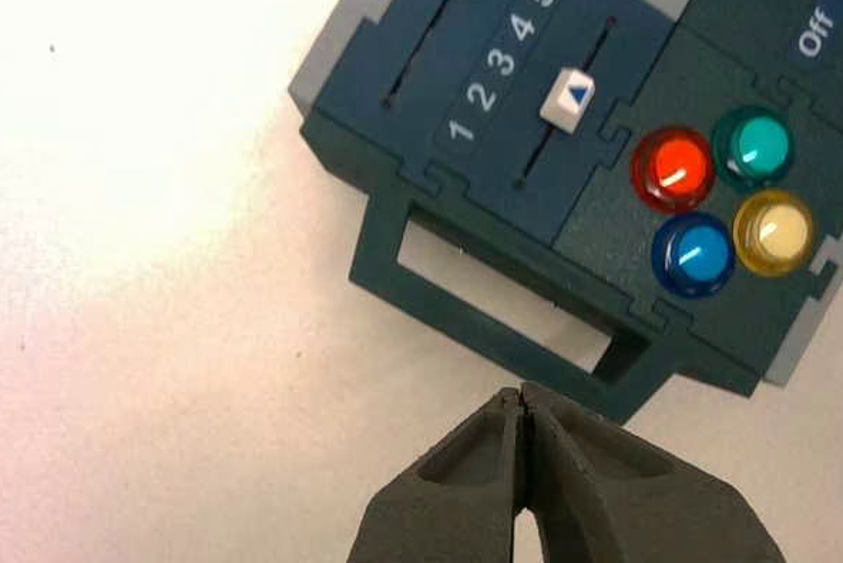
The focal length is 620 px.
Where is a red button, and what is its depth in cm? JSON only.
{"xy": [671, 158], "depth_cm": 22.8}
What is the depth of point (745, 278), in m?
0.241
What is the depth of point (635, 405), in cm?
23.8
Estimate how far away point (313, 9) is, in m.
0.299
